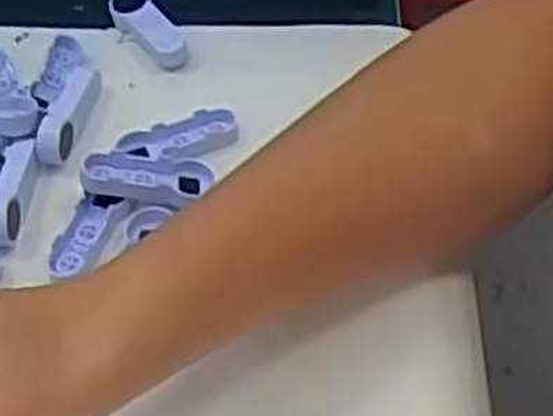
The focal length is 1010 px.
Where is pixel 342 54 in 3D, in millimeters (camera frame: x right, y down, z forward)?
(29, -67, 442)

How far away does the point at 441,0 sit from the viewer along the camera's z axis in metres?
1.383

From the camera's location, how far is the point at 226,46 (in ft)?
1.435

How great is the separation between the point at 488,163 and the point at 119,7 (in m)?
0.195

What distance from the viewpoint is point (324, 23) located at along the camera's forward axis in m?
0.444

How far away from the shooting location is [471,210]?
337 mm

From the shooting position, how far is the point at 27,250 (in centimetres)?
37.6

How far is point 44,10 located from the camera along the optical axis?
1.517 feet

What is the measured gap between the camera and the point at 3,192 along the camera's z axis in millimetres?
373

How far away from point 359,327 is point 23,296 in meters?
0.128

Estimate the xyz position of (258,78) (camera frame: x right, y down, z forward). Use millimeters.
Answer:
(-8, -56, 436)

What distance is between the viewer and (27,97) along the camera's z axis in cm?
40.2

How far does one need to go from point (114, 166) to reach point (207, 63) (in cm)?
8.0

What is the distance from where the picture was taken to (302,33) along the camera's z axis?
442 mm

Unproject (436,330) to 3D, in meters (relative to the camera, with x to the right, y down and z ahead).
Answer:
(0.053, 0.041, 0.345)
